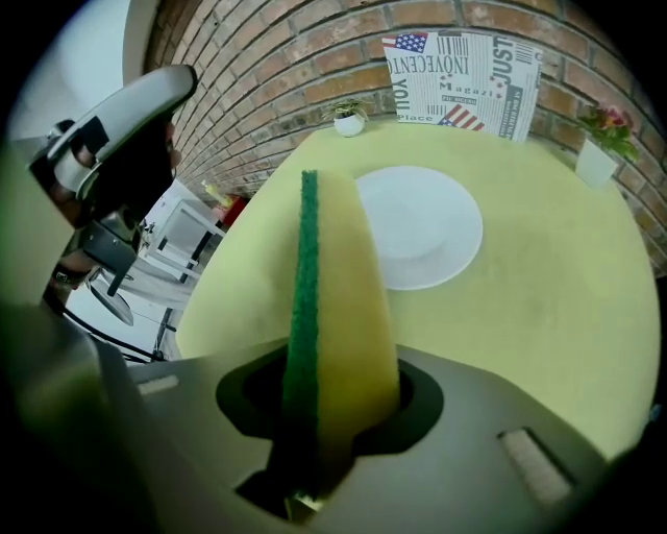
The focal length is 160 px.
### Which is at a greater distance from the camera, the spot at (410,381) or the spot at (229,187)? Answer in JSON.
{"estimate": "spot at (229,187)"}

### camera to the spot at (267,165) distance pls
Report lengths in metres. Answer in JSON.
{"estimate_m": 0.603}

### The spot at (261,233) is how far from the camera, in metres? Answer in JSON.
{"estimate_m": 0.222}

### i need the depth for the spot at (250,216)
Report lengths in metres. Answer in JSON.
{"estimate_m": 0.257}

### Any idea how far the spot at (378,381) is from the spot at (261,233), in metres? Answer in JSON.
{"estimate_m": 0.229}

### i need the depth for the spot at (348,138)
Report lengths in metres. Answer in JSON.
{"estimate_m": 0.279}

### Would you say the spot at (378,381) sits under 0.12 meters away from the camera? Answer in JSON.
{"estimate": true}

